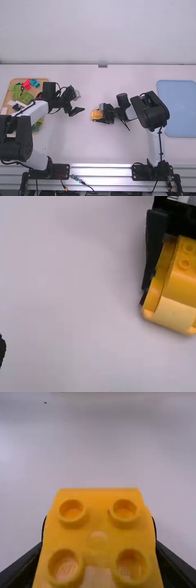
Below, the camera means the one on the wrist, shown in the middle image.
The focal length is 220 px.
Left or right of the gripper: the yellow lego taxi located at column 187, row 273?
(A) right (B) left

(A) right

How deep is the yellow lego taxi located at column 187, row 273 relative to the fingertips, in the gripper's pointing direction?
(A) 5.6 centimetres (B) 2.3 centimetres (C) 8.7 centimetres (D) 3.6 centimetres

(C) 8.7 centimetres

